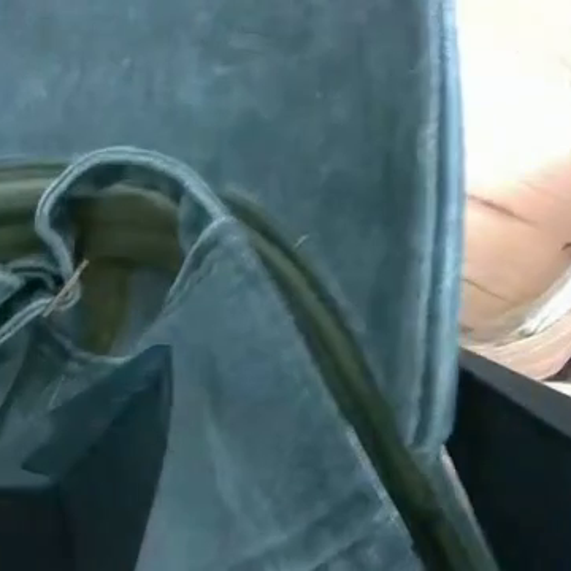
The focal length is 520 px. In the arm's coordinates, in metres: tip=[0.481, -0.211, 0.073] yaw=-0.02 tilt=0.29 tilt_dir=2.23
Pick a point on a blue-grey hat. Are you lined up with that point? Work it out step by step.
Blue-grey hat: pixel (249, 381)
Spot straight below the gripper: (311, 371)
Gap right in the image ≈ -0.014 m
Gap up in the image ≈ -0.003 m
Image right, in the arm's axes = (cos(yaw), sin(yaw)) = (cos(-0.02), sin(-0.02)) = (1.000, -0.020)
Image up, in the arm's axes = (-sin(yaw), cos(yaw)) = (0.020, 1.000)
Move = gap right × image right + gap up × image up = -0.014 × (1.000, -0.020) + (-0.003) × (0.020, 1.000) = (-0.014, -0.003) m
Goal = tip + move = (0.481, -0.211) + (-0.014, -0.003) = (0.467, -0.214) m
Distance to move = √((-0.014)² + (-0.003)²) = 0.014 m
Lined up (within 0.02 m)? 0.014 < 0.02, so yes
